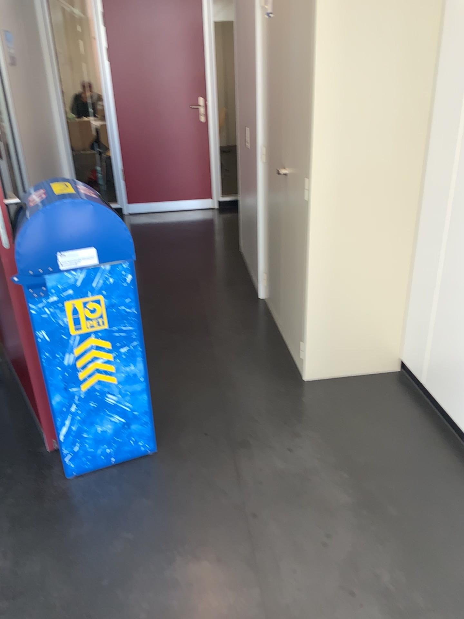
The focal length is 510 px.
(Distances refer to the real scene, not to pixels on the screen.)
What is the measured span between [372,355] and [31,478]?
1.65 meters

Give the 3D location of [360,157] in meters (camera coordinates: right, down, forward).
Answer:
(0.53, -0.63, 2.14)

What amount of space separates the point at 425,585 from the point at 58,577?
1.15 meters

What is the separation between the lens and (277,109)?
261cm

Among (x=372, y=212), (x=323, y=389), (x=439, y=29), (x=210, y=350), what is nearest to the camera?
(x=439, y=29)

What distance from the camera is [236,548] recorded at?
1.71 m

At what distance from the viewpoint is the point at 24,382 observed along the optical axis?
88.1 inches

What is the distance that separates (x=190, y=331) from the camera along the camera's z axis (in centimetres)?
308

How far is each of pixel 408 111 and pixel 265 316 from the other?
4.98 feet

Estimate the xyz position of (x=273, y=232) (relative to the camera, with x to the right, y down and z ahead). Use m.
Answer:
(0.23, -0.44, 3.00)

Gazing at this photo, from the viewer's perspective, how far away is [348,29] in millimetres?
1937

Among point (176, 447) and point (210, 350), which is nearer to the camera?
point (176, 447)

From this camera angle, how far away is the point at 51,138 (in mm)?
4312

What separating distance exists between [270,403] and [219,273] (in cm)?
167

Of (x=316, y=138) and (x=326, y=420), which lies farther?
(x=326, y=420)

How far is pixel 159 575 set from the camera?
5.34ft

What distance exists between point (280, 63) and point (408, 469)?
191 centimetres

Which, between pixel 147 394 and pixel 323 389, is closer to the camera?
pixel 147 394

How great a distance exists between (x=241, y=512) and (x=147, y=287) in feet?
7.11

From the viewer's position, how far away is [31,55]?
12.8 ft

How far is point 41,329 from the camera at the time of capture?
176 cm

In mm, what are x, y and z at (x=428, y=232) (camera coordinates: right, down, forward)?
(837, -324, 2205)

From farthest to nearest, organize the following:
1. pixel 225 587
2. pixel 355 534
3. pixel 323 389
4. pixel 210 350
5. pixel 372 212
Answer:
pixel 210 350
pixel 323 389
pixel 372 212
pixel 355 534
pixel 225 587
